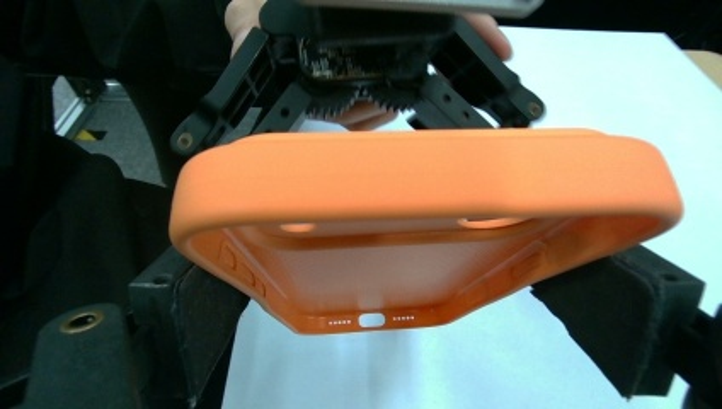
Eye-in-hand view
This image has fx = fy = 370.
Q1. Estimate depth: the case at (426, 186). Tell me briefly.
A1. Around 45 millimeters.

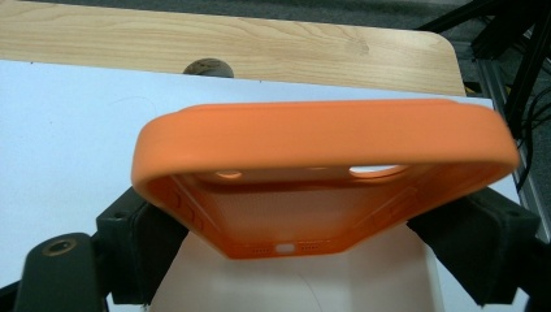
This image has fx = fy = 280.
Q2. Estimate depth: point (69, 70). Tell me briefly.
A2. Around 243 millimeters.

